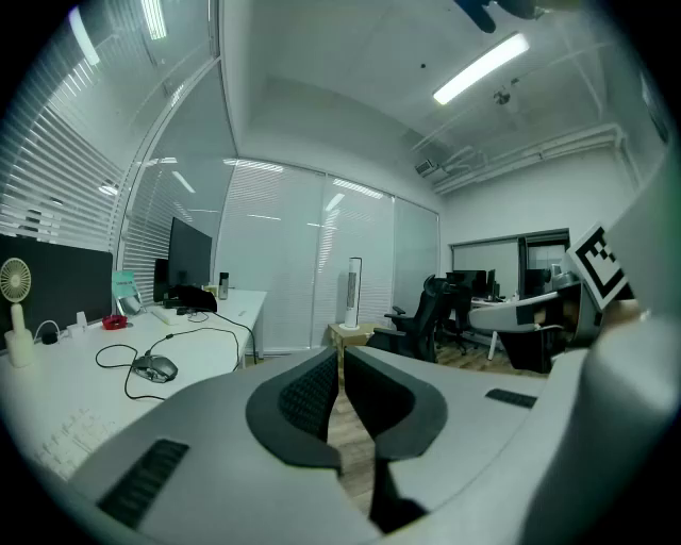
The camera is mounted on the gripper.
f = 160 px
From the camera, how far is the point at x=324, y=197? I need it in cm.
Around 200.3 centimetres.
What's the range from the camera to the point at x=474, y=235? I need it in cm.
About 261.7 centimetres from the camera.
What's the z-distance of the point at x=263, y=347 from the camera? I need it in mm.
Roughly 1649 millimetres from the viewpoint.
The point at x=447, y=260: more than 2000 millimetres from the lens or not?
Yes.
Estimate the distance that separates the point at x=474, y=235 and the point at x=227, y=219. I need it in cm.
I'd say 407.9 centimetres.
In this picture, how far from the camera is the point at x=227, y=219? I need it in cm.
156.1 centimetres.
